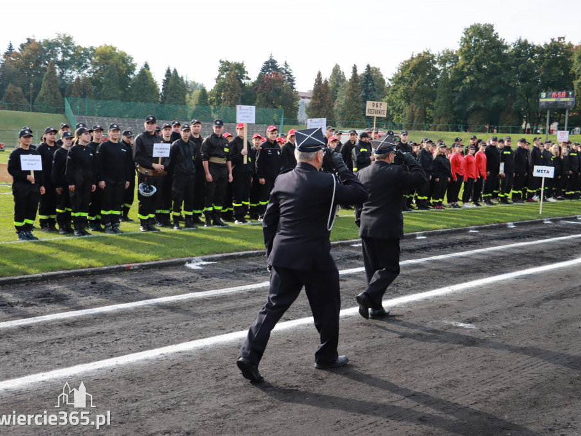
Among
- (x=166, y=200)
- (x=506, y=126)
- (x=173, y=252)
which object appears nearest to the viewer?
(x=173, y=252)

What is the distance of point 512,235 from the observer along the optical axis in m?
15.0

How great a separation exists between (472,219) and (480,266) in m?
6.94

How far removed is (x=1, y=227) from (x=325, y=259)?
36.4 ft

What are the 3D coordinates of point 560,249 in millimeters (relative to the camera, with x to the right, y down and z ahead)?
(6343, 727, 12877)

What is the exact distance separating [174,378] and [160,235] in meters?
7.76

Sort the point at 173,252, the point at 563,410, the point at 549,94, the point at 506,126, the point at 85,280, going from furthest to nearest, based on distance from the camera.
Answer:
1. the point at 506,126
2. the point at 549,94
3. the point at 173,252
4. the point at 85,280
5. the point at 563,410

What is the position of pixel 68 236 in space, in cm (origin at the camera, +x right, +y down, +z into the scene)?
(-487, 41, 1221)

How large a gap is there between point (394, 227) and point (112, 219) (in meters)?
7.99

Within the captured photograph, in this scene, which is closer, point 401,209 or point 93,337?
point 93,337

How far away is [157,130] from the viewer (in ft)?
47.2

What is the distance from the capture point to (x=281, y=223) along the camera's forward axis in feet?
17.6

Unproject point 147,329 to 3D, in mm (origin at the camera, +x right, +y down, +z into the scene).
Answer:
(-1682, 1311, 6515)

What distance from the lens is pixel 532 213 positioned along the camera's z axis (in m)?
19.3

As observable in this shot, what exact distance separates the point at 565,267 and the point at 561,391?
643 centimetres

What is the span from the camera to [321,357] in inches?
215

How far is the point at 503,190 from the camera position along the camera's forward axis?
22697mm

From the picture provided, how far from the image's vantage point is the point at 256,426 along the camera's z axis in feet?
13.9

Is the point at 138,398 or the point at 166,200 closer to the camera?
the point at 138,398

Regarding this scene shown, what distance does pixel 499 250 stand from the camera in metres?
12.6

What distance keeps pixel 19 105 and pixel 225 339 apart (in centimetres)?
8284

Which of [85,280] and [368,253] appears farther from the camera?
[85,280]

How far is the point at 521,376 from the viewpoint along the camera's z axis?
5.31m
